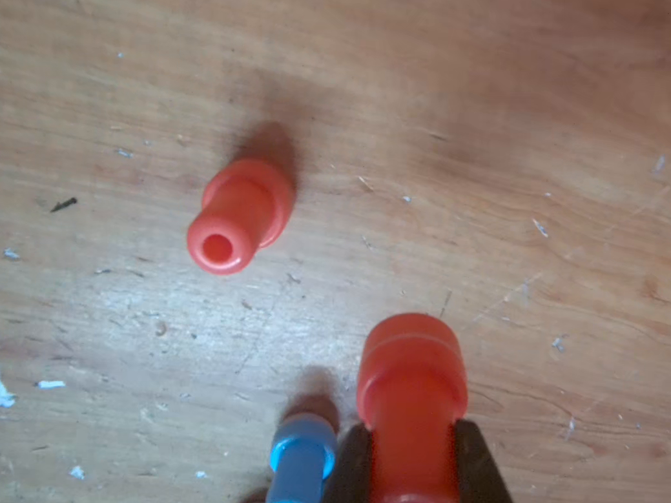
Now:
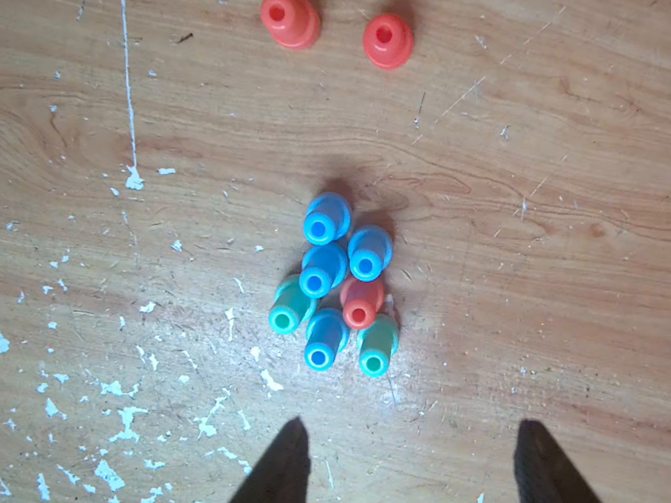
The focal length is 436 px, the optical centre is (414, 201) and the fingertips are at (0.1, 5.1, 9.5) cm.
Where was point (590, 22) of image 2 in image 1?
out of view
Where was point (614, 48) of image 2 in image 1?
out of view
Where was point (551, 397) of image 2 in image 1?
out of view
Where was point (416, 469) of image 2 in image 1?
out of view
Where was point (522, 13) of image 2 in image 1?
[606, 191]
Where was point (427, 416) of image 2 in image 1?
out of view
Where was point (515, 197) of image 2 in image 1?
[561, 416]
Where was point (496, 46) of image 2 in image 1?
[563, 235]
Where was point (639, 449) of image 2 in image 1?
out of view
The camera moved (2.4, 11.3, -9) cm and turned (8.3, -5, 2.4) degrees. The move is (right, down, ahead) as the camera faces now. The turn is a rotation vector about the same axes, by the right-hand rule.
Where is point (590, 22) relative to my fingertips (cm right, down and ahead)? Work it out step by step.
Same point in image 1: out of view, so can't triangulate
Depth ≈ 24.2 cm
Right of the camera ≈ 9.8 cm
Down from the camera ≈ -9.2 cm
Offset = (right, down, depth) − fingertips = (9.8, -9.2, 24.2) − (0.1, 5.1, 9.5) = (9.7, -14.3, 14.7) cm
Is that point where the fingertips would close? no
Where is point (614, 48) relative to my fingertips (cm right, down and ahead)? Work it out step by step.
Same point in image 1: out of view, so can't triangulate
Depth ≈ 24.4 cm
Right of the camera ≈ 11.2 cm
Down from the camera ≈ -8.0 cm
Offset = (right, down, depth) − fingertips = (11.2, -8.0, 24.4) − (0.1, 5.1, 9.5) = (11.1, -13.1, 14.9) cm
Is that point where the fingertips would close? no
